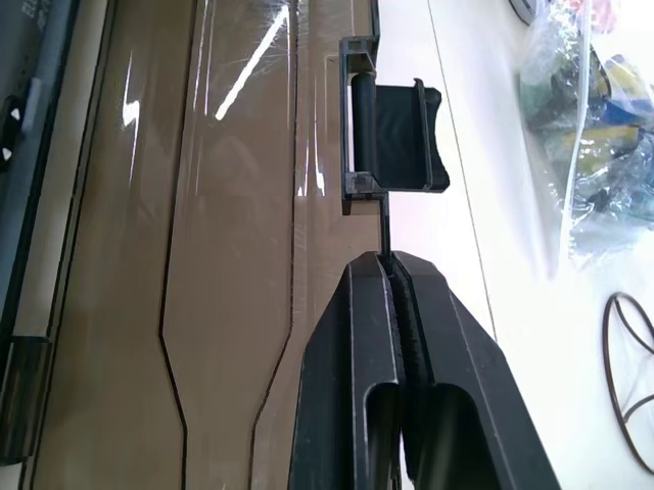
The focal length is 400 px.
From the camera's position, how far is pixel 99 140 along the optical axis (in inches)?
5.61

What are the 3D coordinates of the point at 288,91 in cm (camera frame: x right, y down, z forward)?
(-1.3, -6.0, 15.6)

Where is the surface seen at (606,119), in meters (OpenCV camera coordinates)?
(0.244, -0.107, 0.343)

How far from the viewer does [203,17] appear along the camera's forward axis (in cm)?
16.2

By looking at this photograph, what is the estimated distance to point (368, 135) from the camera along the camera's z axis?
108 millimetres

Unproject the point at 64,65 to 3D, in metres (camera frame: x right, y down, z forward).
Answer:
(-0.091, -0.064, 0.141)

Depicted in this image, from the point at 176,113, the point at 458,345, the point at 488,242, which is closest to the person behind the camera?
the point at 458,345

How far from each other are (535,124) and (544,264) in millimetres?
126

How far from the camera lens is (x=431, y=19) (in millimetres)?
349

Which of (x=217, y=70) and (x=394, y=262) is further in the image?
(x=217, y=70)

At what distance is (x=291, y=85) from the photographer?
0.157m

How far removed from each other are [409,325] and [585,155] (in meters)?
0.359

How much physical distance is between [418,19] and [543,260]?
0.228 meters

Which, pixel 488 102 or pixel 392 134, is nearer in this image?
pixel 392 134

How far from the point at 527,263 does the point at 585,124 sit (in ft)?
0.442

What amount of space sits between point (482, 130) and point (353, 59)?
0.875 feet

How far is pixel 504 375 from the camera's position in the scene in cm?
6.1

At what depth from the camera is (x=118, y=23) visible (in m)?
0.154

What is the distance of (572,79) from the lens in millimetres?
339

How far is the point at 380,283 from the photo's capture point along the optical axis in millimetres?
76

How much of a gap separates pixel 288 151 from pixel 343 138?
0.039 meters

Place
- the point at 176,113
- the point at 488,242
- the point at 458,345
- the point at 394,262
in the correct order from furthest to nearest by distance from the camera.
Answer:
the point at 488,242
the point at 176,113
the point at 394,262
the point at 458,345
